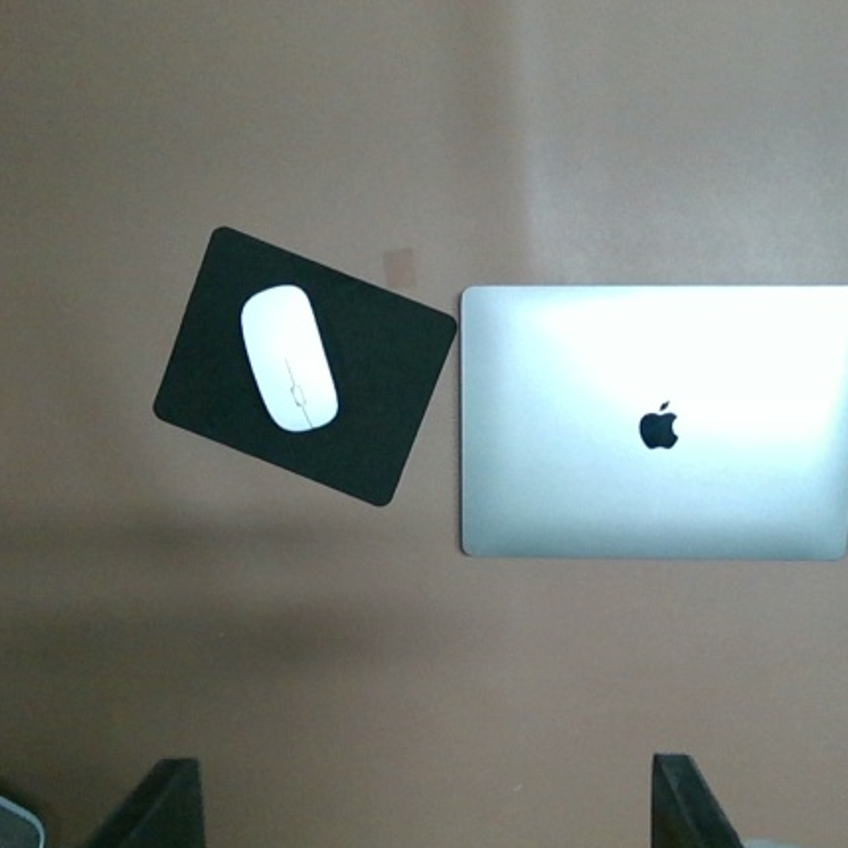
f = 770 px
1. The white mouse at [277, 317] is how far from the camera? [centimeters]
59 cm
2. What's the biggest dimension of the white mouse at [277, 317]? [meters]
0.11 m
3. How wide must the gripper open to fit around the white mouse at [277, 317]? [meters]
0.06 m
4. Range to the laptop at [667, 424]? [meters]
0.59 m
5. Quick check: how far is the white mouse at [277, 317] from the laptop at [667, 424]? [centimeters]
31 cm
